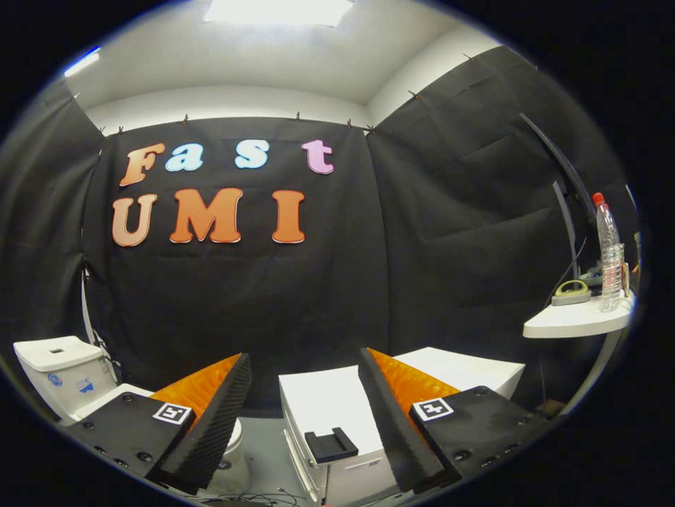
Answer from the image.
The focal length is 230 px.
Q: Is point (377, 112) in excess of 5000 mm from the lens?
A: No.
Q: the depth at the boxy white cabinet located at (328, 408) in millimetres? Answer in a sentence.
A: The depth of the boxy white cabinet located at (328, 408) is 340 mm.
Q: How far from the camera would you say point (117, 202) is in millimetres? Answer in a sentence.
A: Point (117, 202) lies at roughly 890 mm from the camera.
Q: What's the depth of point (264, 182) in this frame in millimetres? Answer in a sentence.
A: Point (264, 182) sits 1187 mm from the camera.
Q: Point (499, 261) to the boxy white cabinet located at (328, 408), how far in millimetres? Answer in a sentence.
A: The Euclidean distance from point (499, 261) to the boxy white cabinet located at (328, 408) measures 806 mm.
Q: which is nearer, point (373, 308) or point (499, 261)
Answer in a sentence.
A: Between point (373, 308) and point (499, 261), the one that comes first in depth is point (499, 261).
